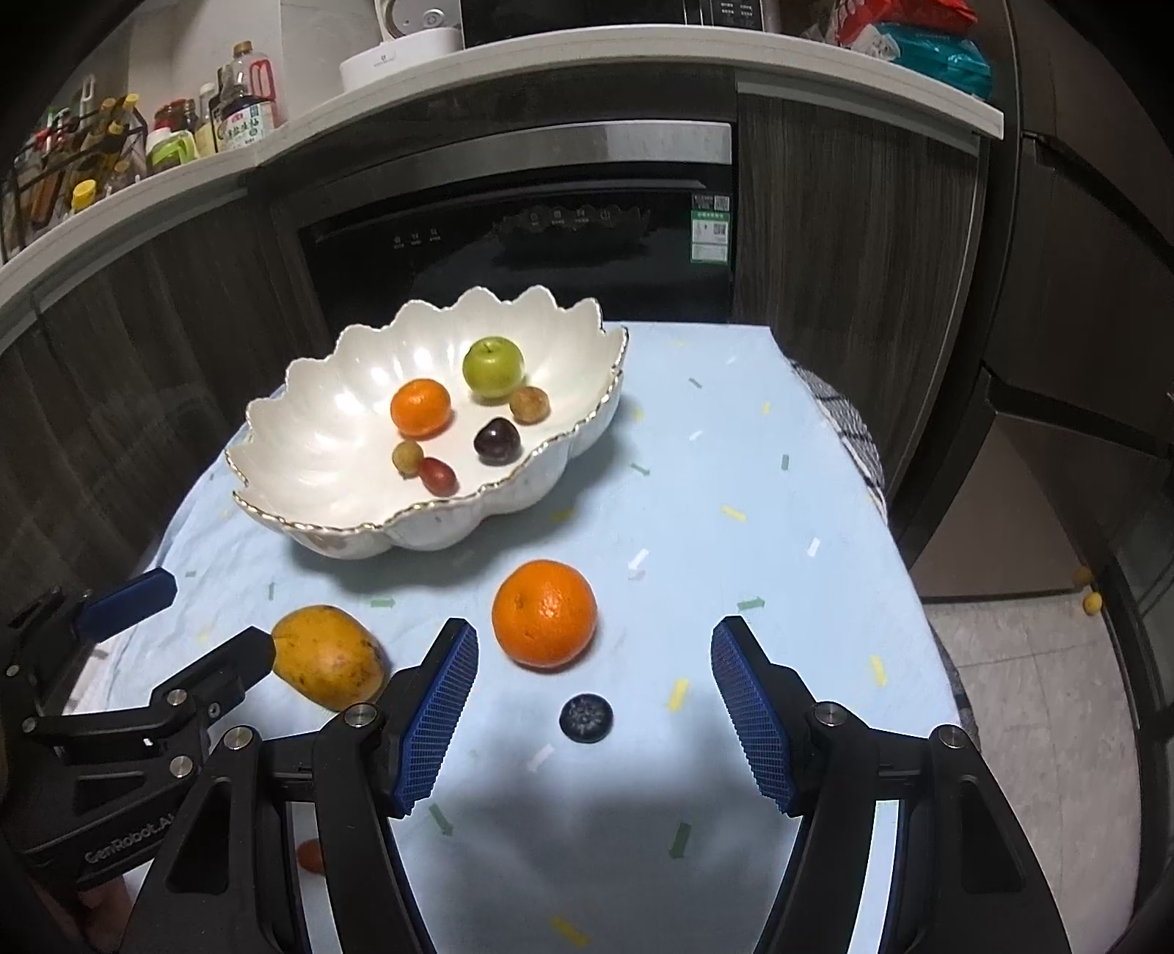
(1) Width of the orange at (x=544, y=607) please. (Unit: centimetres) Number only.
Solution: 4.4
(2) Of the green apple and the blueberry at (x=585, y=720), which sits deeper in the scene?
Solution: green apple
